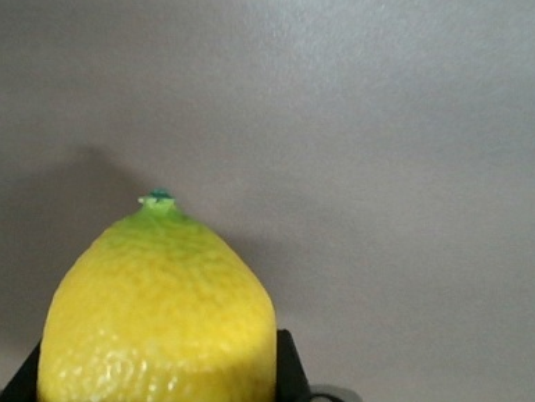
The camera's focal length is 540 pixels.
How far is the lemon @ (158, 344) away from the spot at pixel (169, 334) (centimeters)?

0.3 centimetres

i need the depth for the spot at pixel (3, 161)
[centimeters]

17.1 centimetres

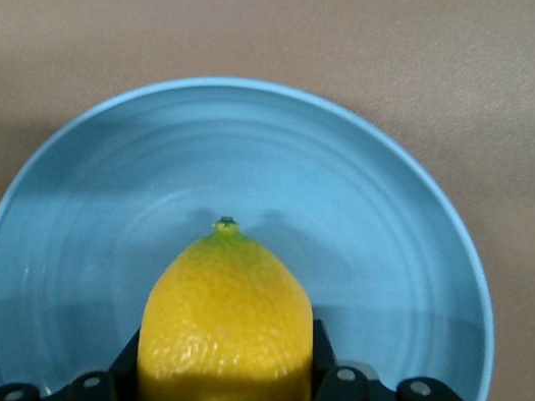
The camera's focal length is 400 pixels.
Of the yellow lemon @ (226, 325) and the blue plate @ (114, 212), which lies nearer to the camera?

the yellow lemon

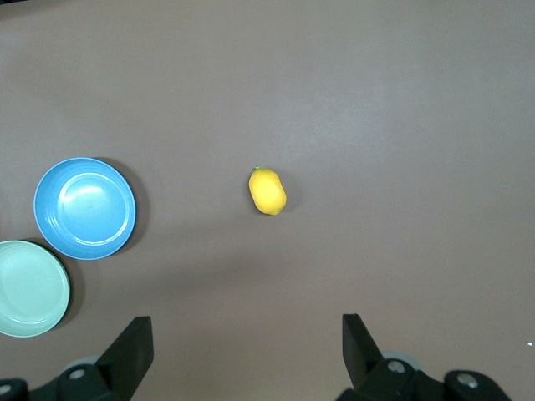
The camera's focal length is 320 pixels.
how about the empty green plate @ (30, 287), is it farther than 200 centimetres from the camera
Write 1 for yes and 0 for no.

0

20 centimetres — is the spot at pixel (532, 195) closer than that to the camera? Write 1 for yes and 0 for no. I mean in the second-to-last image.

1

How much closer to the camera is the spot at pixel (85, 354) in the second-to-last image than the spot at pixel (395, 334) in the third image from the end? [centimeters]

5.0 centimetres

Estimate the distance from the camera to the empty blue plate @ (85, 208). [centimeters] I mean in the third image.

62.5 centimetres

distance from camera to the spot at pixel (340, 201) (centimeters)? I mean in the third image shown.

61.7 centimetres

